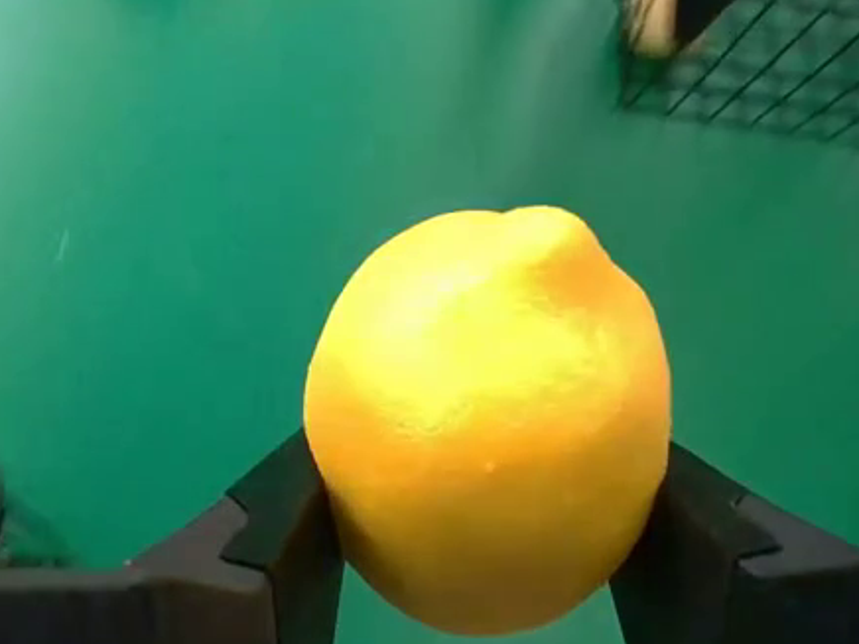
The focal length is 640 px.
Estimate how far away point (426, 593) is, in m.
0.080
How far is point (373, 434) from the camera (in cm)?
7.6
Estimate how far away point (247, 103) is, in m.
0.421
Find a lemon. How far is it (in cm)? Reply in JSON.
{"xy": [489, 414], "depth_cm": 7.0}
